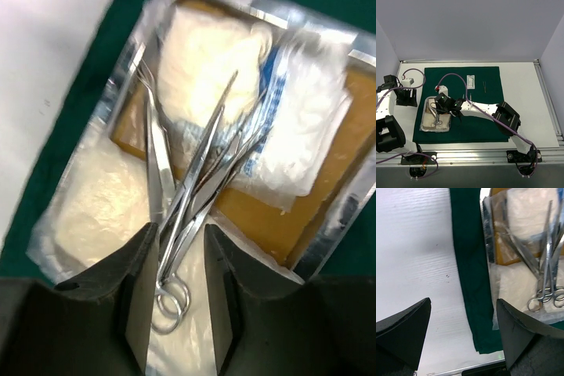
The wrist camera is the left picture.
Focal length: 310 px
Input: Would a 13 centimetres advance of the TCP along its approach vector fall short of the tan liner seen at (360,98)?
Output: no
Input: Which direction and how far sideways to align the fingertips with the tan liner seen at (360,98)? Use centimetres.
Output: right 10.9
